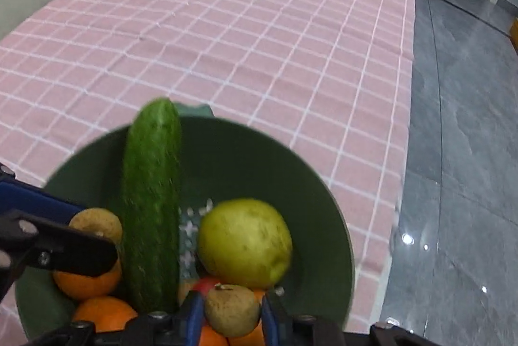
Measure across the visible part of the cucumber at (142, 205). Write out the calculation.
Actual size ~ 3.7 cm
Endpoints: (120, 205), (180, 205)
Size in pixels = 180 - 120 = 60 px
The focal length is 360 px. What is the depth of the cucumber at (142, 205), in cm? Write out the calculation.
Distance = focal length * actual size / size in pixels = 360 * 3.7 / 60 = 22.2 cm
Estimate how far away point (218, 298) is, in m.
0.14
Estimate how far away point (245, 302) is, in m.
0.14
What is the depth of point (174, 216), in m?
0.22
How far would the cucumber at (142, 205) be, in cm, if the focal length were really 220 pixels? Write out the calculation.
Distance = focal length * actual size / size in pixels = 220 * 3.7 / 60 = 13.6 cm
